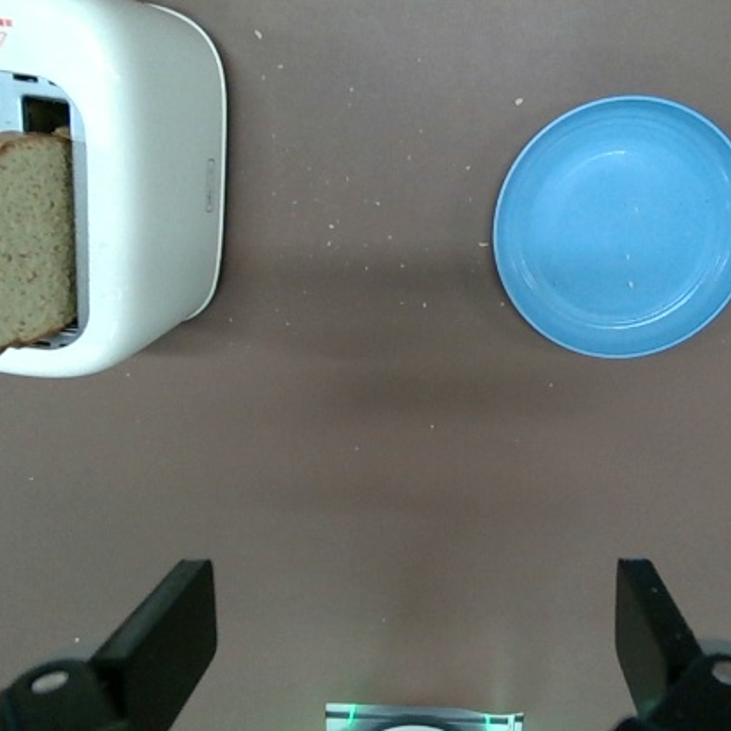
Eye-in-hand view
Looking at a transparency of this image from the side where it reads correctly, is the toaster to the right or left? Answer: left
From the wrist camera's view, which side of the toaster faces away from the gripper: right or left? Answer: left
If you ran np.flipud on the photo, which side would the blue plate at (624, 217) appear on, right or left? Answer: right
